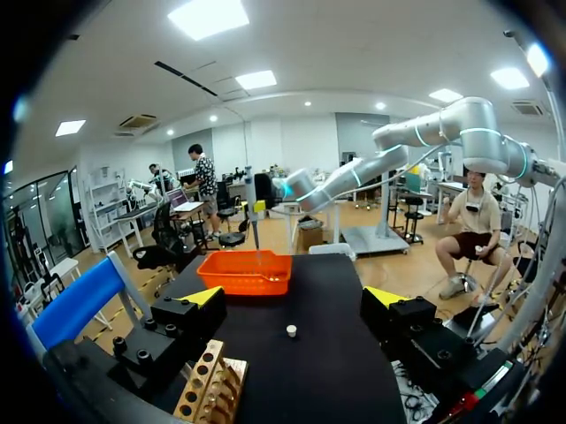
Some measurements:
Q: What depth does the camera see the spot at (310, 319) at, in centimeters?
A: ~43.6cm
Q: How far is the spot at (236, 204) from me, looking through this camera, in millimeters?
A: ~2503mm
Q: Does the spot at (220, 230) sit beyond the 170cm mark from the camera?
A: yes
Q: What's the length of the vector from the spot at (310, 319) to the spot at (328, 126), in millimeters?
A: ~5261mm
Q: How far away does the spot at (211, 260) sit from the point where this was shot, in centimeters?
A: ~61.9cm
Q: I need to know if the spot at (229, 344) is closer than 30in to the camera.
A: yes
